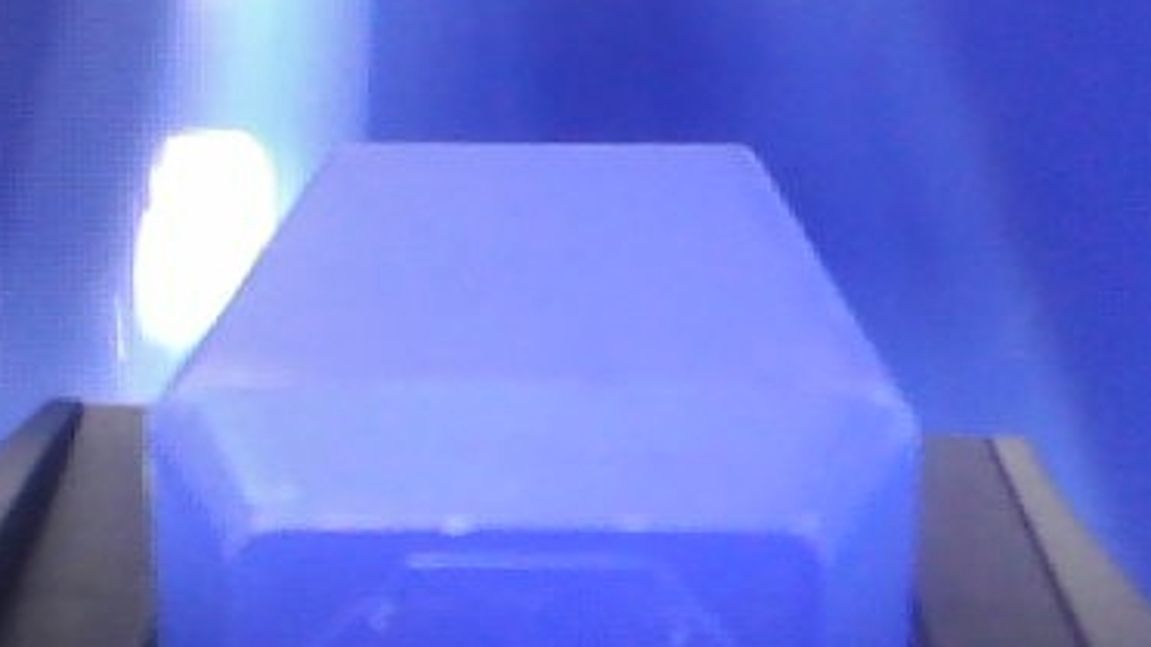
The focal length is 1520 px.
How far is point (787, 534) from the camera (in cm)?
7.8
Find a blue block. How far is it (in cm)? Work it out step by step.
Pixel: (533, 459)
Edge pixels: (162, 577), (908, 577)
Apparent span = 908 - 162 = 746 px
True span ≈ 4.1 cm
Depth = focal length × true span / apparent span = 1520 × 4.1 / 746 = 8.4 cm
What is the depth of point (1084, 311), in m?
0.391
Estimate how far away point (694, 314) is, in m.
0.094
